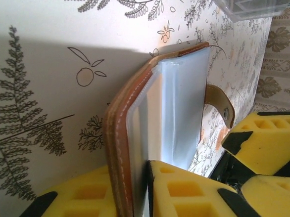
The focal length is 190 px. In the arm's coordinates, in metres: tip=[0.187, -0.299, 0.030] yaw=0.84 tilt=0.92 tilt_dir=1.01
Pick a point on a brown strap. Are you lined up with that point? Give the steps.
Brown strap: pixel (218, 102)
Going straight down, the gripper lands at: (111, 156)
Offset right in the image ≈ 0.122 m
Offset up in the image ≈ 0.000 m
Image right, in the arm's axes = (cos(yaw), sin(yaw)) = (cos(0.84), sin(0.84)) = (0.667, 0.745)
Image up, in the arm's axes = (-sin(yaw), cos(yaw)) = (-0.745, 0.667)
Move = offset right × image right + offset up × image up = 0.122 × (0.667, 0.745) + 0.000 × (-0.745, 0.667) = (0.081, 0.091) m
New position = tip + move = (0.187, -0.299) + (0.081, 0.091) = (0.268, -0.208) m
Distance to move = √(0.081² + 0.091²) = 0.122 m
Lined up (within 0.02 m)? 0.122 ≥ 0.02, so no
